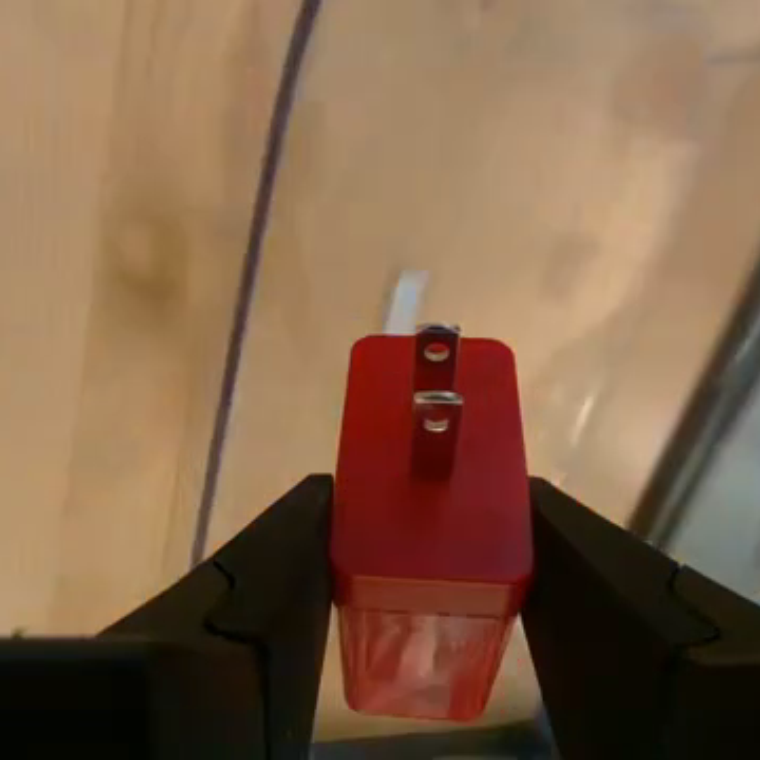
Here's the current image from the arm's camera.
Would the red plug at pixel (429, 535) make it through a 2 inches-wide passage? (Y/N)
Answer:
Y
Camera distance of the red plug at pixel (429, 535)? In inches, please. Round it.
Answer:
4 inches
